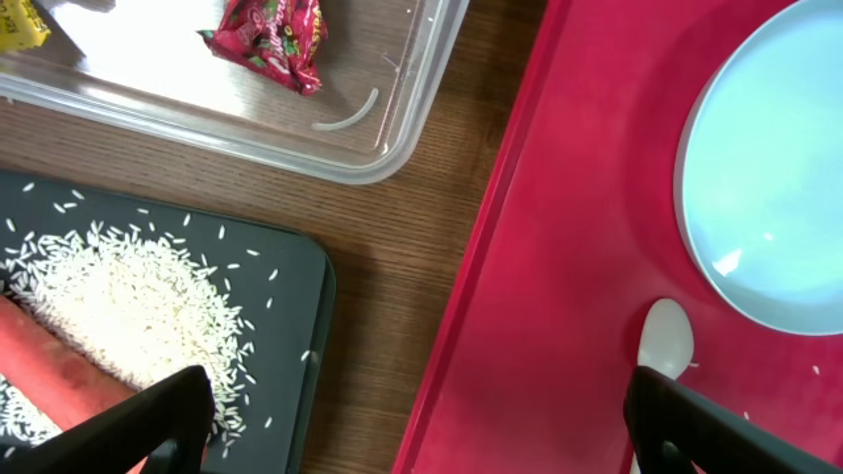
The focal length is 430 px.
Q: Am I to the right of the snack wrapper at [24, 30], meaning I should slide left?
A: yes
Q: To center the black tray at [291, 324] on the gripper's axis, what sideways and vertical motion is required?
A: 71 mm left, 74 mm down
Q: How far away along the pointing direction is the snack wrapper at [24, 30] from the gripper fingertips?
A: roughly 142 mm
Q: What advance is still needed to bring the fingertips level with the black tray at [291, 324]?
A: roughly 119 mm
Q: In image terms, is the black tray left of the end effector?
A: yes
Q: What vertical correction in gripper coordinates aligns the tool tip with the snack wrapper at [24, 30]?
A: 72 mm up
